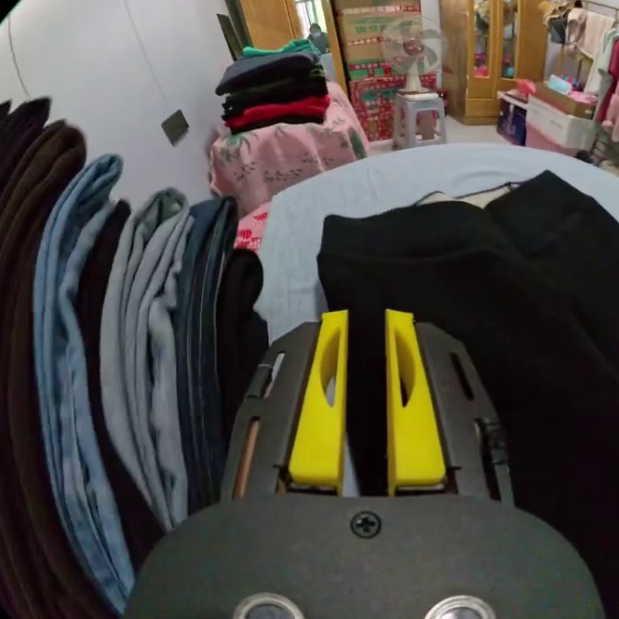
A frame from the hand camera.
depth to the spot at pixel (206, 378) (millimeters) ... 164
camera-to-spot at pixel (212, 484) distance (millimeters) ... 139
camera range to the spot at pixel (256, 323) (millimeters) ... 265
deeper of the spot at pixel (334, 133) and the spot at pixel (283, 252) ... spot at pixel (334, 133)
